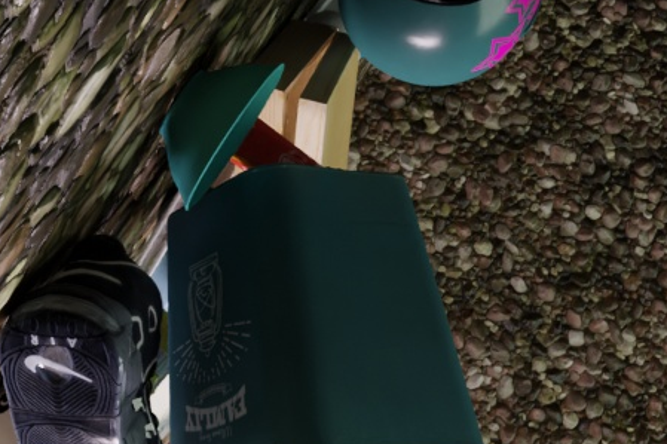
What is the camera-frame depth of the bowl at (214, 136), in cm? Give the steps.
Edge pixels: (283, 67), (184, 206)
True size parallel to the image plane ≈ 11.9 cm
Apparent size = √((283 − 184)² + (206 − 67)²) = 171 px
Focal length ≈ 1360 px
Depth = focal length × true size ÷ apparent size = 1360 × 11.9 ÷ 171 = 94.6 cm
